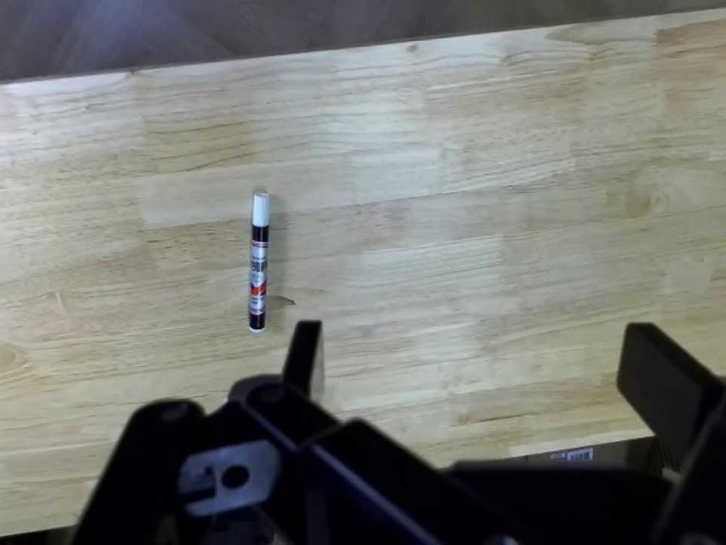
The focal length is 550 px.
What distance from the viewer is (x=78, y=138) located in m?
0.477

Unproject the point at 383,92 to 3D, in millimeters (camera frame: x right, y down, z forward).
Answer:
(18, -156, 483)

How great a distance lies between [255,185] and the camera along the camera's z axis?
511mm

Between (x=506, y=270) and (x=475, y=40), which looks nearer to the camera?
(x=475, y=40)

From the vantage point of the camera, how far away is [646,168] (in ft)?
1.784

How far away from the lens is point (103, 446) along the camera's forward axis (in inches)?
25.09

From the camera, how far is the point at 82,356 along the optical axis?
1.895 feet

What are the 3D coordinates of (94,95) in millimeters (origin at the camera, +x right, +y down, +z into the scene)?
(-221, -146, 462)

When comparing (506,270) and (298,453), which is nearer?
(298,453)

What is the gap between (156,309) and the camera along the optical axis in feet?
1.839

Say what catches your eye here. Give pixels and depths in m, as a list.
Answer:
- marker (259, 266): 0.532 m

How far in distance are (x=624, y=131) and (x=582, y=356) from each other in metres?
0.265

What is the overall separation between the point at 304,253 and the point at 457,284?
0.541 ft

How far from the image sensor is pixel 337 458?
0.292 feet

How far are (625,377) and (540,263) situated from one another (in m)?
0.440

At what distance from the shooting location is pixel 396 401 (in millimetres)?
653

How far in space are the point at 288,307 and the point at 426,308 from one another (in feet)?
0.482

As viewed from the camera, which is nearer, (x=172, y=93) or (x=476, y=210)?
(x=172, y=93)
